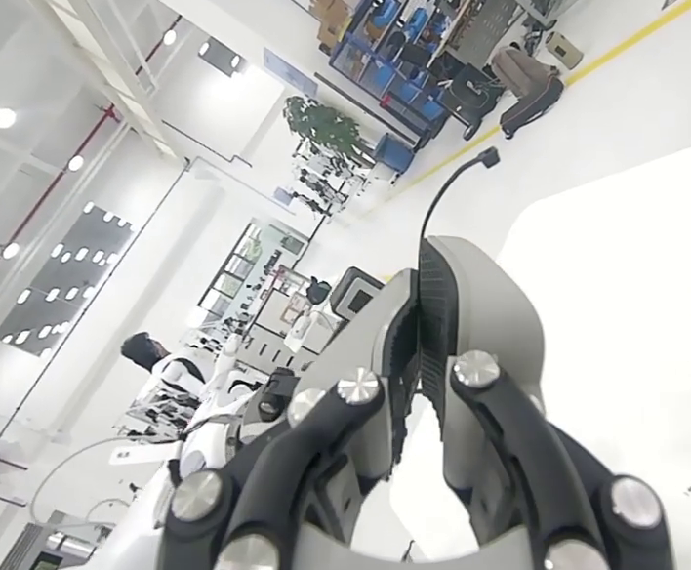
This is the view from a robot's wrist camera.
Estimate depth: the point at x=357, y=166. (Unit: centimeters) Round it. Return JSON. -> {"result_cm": 589}
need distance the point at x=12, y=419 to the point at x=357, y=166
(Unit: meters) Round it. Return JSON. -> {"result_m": 5.89}
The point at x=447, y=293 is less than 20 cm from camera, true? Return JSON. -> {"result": true}
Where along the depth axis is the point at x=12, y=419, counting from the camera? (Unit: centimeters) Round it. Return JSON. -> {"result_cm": 695}
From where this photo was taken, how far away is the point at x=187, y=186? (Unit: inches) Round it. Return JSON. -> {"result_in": 296}
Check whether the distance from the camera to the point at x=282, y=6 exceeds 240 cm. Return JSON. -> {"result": true}
